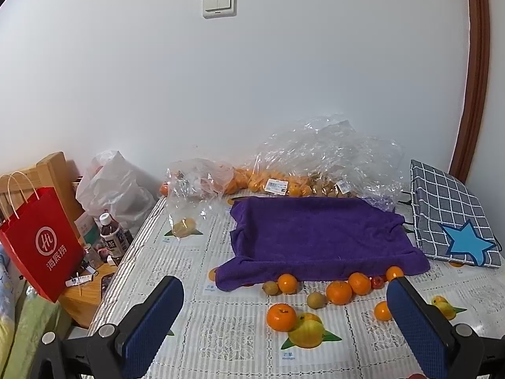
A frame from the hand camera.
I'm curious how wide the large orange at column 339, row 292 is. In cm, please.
About 4.2 cm across.
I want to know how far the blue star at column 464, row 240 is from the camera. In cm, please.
Around 45.9 cm.
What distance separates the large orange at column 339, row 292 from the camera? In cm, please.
Estimated at 35.5 cm.
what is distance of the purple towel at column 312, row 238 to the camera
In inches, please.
The purple towel at column 312, row 238 sits about 19.5 in away.
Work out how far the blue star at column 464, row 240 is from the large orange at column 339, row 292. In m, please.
My estimate is 0.359 m.
